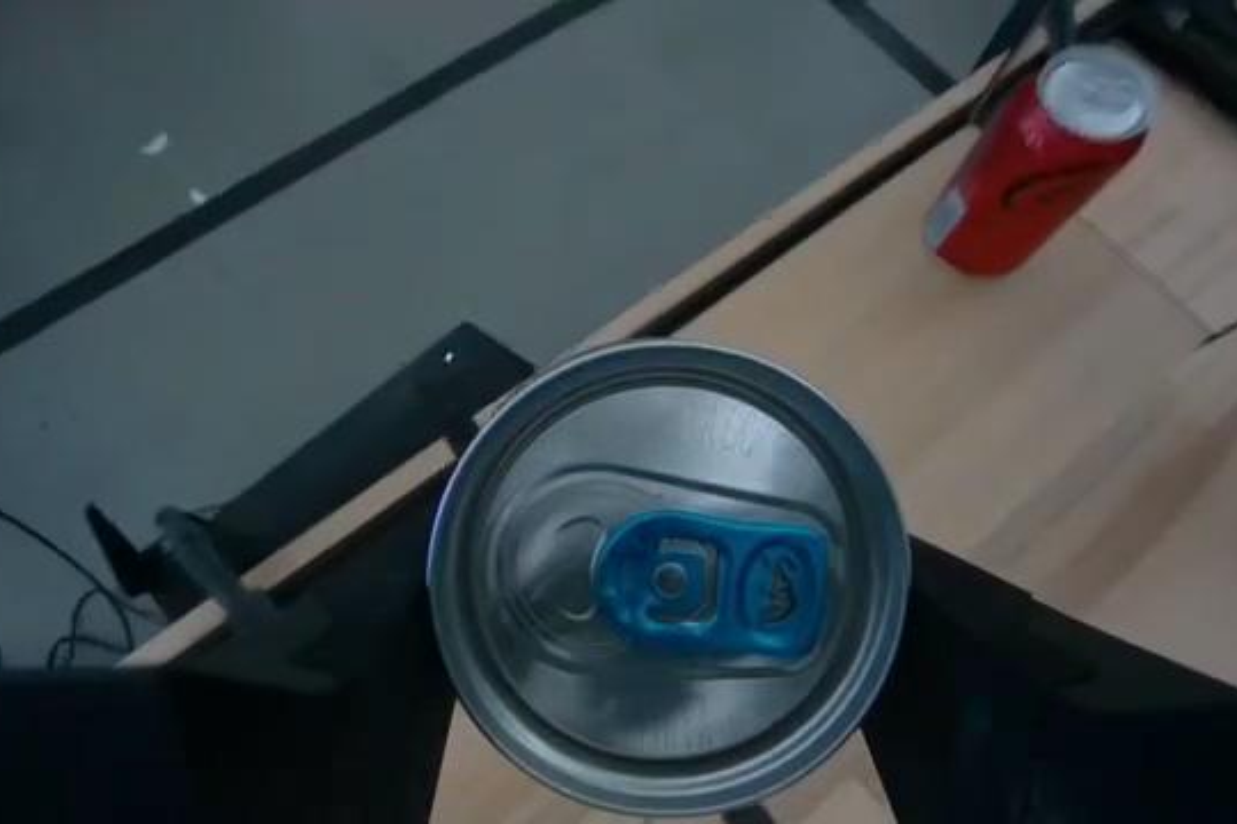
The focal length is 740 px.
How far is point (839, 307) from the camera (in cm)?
44.5
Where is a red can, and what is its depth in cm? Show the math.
Location: (1059, 140)
Edge pixels: (997, 118), (1082, 202)
Size in the image = √((1082 - 997)² + (202 - 118)²) = 120 px
Real size ≈ 6.0 cm
Distance = focal length · real size / size in the image = 740 · 6.0 / 120 = 37.0 cm
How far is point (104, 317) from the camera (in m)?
1.420
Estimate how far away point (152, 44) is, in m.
1.650
